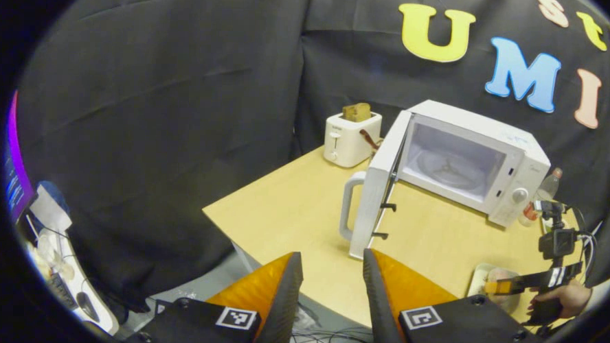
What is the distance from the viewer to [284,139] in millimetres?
1182

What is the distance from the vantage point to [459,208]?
1.799ft

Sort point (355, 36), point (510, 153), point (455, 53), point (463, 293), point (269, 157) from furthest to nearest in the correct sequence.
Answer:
point (269, 157), point (355, 36), point (455, 53), point (510, 153), point (463, 293)

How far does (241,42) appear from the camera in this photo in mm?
729

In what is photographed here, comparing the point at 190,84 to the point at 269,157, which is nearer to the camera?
the point at 190,84

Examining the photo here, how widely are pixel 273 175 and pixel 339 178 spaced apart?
21.7 cm

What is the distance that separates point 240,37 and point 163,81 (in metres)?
0.370

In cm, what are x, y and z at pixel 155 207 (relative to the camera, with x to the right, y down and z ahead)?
(-64.1, 17.9, 76.5)

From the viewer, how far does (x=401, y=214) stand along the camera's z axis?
55.5cm

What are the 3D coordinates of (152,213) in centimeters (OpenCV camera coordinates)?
(-65.8, 20.7, 76.0)

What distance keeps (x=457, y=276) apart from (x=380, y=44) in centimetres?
104.7

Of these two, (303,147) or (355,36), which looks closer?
(355,36)

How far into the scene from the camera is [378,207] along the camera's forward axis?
32.9 centimetres

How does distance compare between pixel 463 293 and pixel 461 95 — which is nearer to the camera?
pixel 463 293

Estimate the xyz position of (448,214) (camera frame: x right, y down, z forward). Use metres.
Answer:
(0.418, 0.151, 0.536)

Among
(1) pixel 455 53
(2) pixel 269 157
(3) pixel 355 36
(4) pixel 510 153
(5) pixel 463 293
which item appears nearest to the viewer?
(5) pixel 463 293

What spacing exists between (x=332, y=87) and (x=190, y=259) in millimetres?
1292

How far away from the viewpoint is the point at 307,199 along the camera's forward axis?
2.031 feet

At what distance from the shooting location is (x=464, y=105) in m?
0.759

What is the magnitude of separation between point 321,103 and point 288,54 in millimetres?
351

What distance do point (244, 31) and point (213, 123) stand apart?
1.498ft

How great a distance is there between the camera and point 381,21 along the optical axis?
2.405 feet

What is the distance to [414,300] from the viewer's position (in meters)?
0.076
